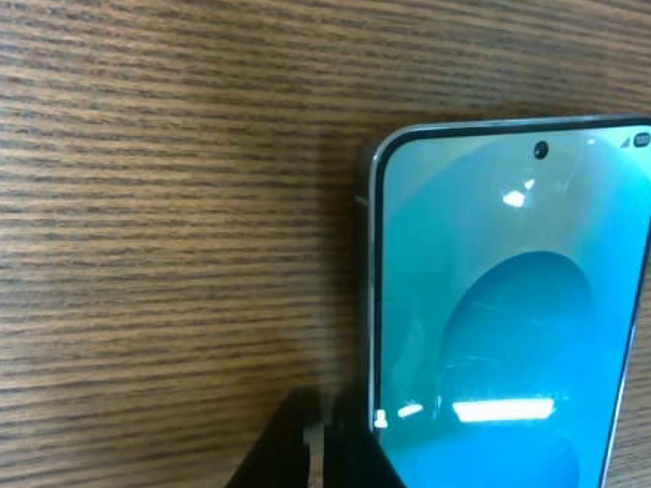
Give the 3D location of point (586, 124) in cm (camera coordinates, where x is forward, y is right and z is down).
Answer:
(9.3, 5.1, -2.3)

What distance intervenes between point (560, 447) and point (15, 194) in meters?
0.127

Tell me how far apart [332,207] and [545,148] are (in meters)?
0.042

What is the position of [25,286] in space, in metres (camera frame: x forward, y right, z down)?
(0.073, -0.046, 0.007)

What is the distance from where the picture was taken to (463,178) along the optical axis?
0.284 ft

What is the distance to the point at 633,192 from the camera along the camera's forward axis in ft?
0.332

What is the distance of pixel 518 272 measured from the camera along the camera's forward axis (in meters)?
0.097

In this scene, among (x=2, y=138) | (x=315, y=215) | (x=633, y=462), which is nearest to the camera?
(x=2, y=138)

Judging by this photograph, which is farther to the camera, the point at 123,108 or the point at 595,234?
the point at 595,234

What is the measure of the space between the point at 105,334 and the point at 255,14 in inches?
2.26

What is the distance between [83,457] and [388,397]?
0.057 m

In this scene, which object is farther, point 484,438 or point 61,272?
point 484,438

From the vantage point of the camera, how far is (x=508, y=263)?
0.313 feet

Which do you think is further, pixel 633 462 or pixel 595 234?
pixel 633 462

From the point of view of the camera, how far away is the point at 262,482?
0.198ft

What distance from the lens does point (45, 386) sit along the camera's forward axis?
0.078 m

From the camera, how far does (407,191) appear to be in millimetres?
84

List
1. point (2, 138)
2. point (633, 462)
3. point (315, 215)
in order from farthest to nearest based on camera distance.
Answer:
point (633, 462)
point (315, 215)
point (2, 138)

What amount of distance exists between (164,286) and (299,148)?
3.3 cm

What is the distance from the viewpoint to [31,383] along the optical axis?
0.077 m

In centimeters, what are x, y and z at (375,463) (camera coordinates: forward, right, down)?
(6.5, 0.7, 3.0)

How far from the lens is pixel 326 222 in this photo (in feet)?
0.290
